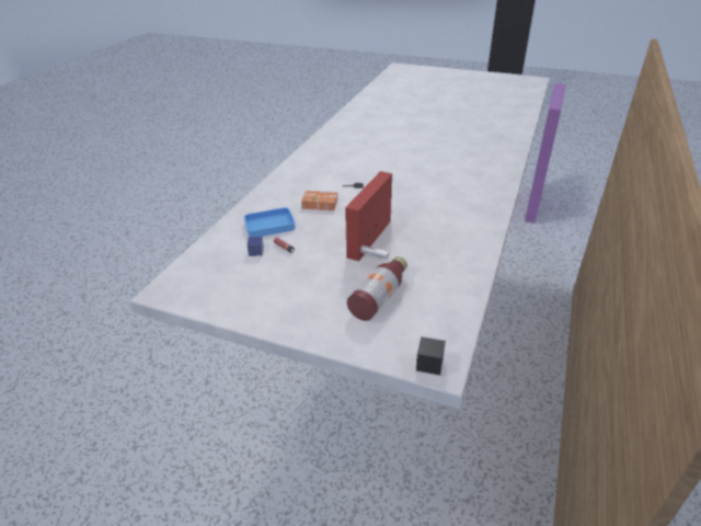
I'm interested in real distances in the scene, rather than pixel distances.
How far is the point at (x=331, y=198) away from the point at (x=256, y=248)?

0.227 metres.

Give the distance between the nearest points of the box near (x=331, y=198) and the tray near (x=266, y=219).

0.034 metres.

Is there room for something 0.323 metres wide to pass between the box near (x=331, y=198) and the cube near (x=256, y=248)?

No.

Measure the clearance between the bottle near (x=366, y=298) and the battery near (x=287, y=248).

0.185 metres.

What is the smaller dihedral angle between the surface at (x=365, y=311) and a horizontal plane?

90°.

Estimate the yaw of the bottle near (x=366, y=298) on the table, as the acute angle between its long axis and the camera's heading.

33°.

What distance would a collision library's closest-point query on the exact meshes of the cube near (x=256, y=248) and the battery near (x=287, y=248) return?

0.021 metres.

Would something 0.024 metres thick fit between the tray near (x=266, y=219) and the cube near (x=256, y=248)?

Yes.

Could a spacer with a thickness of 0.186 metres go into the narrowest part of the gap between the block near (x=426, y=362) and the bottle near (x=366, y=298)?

No.

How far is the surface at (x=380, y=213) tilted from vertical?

0°.

